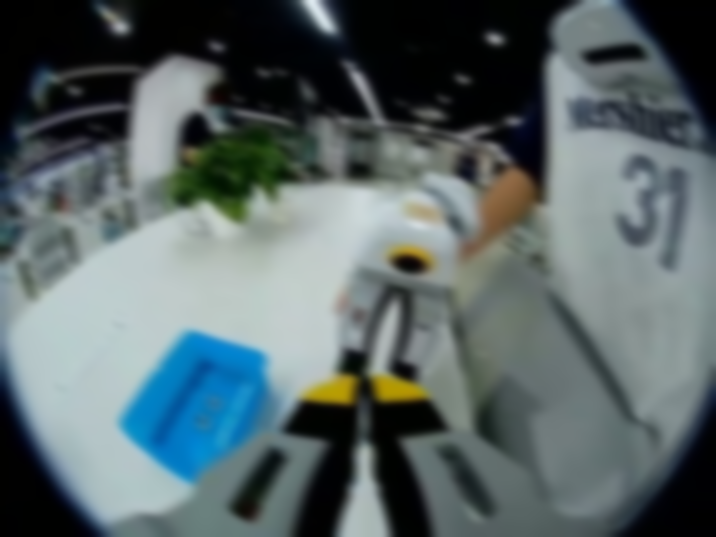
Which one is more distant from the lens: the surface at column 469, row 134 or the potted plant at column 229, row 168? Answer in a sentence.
The surface at column 469, row 134 is more distant.
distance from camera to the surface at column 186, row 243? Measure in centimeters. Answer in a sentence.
That's 58.2 centimeters.
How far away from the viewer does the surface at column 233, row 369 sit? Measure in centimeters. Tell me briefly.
24.8 centimeters or so.
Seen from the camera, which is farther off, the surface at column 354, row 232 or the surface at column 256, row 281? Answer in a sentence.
My answer is the surface at column 354, row 232.
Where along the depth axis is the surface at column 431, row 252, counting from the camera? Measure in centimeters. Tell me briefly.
14.0 centimeters or so.
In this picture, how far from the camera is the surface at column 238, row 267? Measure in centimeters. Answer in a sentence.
I'd estimate 49.0 centimeters.
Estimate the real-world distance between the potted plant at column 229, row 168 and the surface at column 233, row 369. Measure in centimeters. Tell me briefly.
Approximately 47.8 centimeters.
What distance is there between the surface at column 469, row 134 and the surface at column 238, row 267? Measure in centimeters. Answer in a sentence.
My estimate is 658.2 centimeters.
